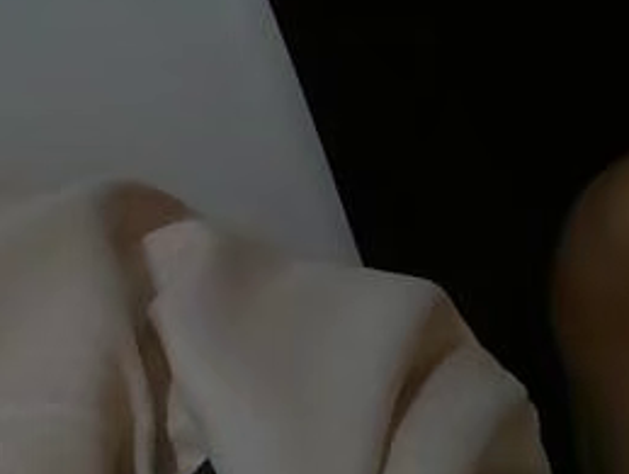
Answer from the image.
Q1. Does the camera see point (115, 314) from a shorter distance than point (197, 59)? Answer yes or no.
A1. Yes.

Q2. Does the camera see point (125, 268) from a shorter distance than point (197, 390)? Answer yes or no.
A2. No.

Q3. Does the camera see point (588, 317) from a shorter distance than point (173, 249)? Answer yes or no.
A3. No.

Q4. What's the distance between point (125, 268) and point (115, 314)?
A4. Estimated: 0.009 m.

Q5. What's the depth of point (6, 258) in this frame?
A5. Around 0.132 m.

